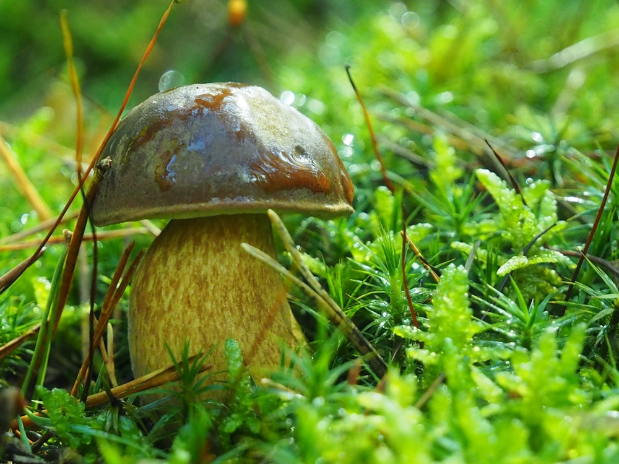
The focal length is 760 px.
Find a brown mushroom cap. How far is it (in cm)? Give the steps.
Position in the image: (218, 158)
Opposite edges: (101, 156), (337, 158)
Apparent span = sqrt((337 - 101)**2 + (158 - 156)**2) = 236 px
Physical span ~ 5.1 cm
Depth = focal length * physical span / apparent span = 760 * 5.1 / 236 = 16.4 cm
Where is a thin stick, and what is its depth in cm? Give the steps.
Position in the image: (125, 388)
Opposite edges: (10, 427), (211, 364)
Apparent span = sqrt((211 - 10)**2 + (427 - 364)**2) = 211 px
Physical span ~ 4.8 cm
Depth = focal length * physical span / apparent span = 760 * 4.8 / 211 = 17.3 cm
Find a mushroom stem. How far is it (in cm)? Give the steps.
Position in the image: (209, 296)
Opposite edges: (129, 314), (281, 279)
Apparent span = sqrt((281 - 129)**2 + (314 - 279)**2) = 156 px
Physical span ~ 3.7 cm
Depth = focal length * physical span / apparent span = 760 * 3.7 / 156 = 18.0 cm
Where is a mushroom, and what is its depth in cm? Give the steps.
Position in the image: (213, 216)
Opposite edges: (213, 380), (233, 83)
Apparent span = sqrt((233 - 213)**2 + (380 - 83)**2) = 298 px
Physical span ~ 6.8 cm
Depth = focal length * physical span / apparent span = 760 * 6.8 / 298 = 17.3 cm
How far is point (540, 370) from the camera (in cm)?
13.6
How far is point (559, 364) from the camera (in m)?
0.137
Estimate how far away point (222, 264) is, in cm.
18.3
